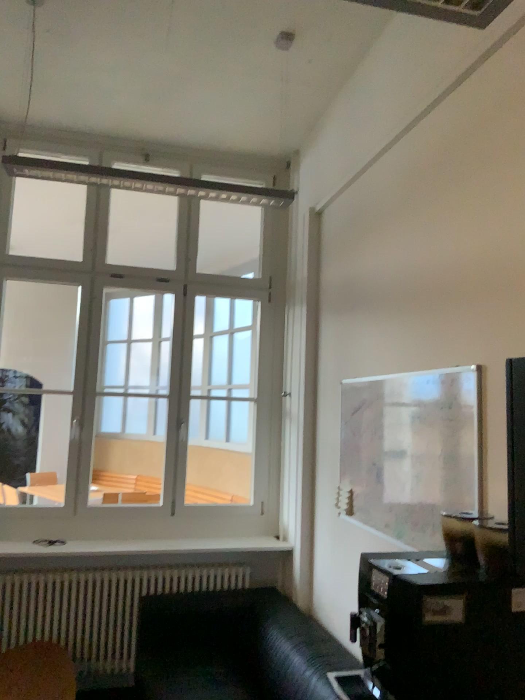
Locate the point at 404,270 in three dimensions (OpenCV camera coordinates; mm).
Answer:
(607, -304, 2465)

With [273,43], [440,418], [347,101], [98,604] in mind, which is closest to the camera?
[440,418]

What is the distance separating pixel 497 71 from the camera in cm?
190

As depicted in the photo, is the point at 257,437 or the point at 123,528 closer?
the point at 123,528

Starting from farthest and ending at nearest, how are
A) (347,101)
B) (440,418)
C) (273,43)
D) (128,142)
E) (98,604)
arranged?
(128,142) > (98,604) > (347,101) > (273,43) > (440,418)

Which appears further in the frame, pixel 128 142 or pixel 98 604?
pixel 128 142

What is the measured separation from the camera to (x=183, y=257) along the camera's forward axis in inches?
160

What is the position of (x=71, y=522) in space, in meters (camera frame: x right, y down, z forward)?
(-1.19, 1.12, 3.63)

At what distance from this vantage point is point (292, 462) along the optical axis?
145 inches

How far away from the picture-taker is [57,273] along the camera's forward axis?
3.85m

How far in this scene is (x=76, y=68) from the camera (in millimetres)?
3131

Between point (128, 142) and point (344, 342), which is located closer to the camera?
point (344, 342)

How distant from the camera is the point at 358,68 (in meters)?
3.02

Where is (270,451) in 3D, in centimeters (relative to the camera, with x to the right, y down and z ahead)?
(6, 76, 407)

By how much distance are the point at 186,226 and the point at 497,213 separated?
2.49 m

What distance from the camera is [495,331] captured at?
1.87 meters

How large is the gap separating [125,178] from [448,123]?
1463 millimetres

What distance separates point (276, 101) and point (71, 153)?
1.52 metres

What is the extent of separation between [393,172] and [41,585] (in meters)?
3.05

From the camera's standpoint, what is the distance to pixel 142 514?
379 cm

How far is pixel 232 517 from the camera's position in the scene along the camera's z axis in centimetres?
401

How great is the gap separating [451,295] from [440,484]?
26.7 inches

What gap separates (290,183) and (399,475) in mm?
2512
